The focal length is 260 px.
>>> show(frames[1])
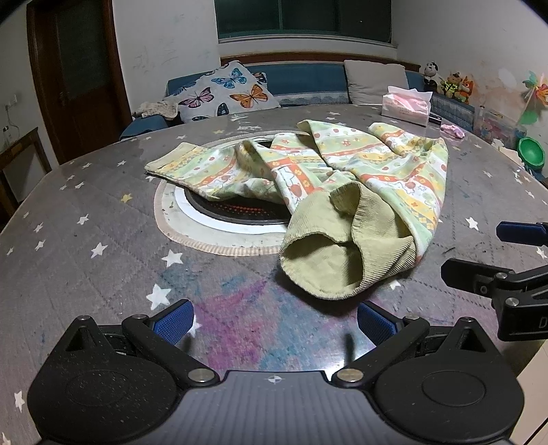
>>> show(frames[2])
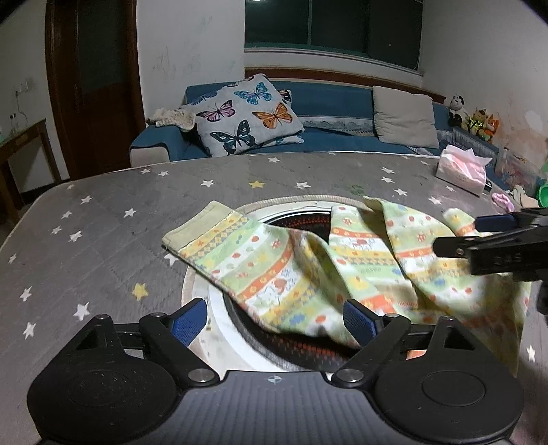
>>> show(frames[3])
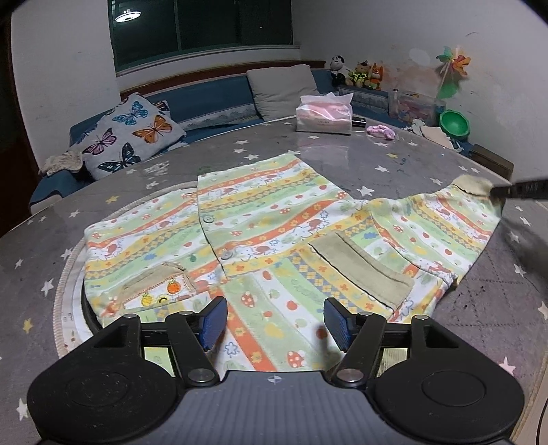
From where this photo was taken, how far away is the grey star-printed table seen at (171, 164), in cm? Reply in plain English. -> Looks like 43.2 cm.
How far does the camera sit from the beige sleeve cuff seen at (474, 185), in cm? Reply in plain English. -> 31.5 cm.
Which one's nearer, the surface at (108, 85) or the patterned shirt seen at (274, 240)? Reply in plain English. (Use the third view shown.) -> The patterned shirt seen at (274, 240).
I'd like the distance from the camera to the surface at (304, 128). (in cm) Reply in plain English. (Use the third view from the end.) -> Somewhere near 40.6 cm.
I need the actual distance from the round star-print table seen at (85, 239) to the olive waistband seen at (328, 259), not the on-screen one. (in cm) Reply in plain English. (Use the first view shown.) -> Straight line: 28.5 cm.
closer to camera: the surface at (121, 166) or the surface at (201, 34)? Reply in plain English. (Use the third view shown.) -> The surface at (121, 166), by the look of it.
